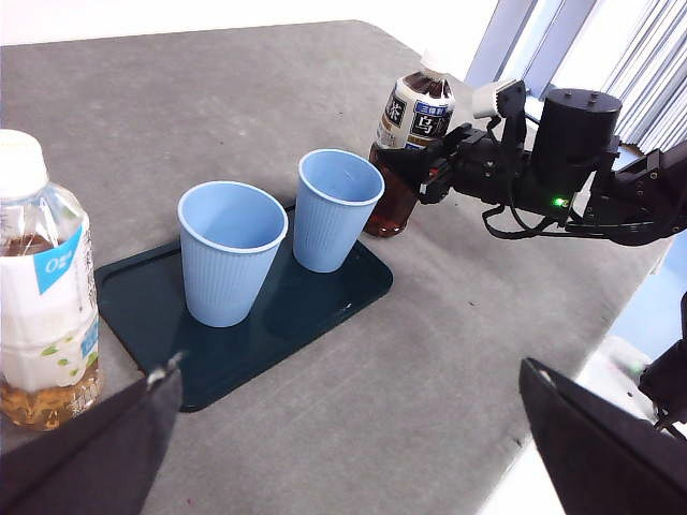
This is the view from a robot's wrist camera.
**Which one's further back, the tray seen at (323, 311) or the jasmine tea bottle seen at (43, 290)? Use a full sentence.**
Between the tray seen at (323, 311) and the jasmine tea bottle seen at (43, 290), the one lying at greater depth is the tray.

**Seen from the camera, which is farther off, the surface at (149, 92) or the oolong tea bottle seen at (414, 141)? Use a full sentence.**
From the camera's viewpoint, the farther of the surface at (149, 92) and the oolong tea bottle seen at (414, 141) is the surface at (149, 92).

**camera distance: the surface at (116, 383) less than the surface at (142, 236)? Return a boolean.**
True

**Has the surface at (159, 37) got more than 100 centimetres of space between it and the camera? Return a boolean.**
False

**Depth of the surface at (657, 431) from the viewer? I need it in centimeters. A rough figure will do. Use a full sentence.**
Looking through the camera, the surface at (657, 431) is about 8 centimetres away.

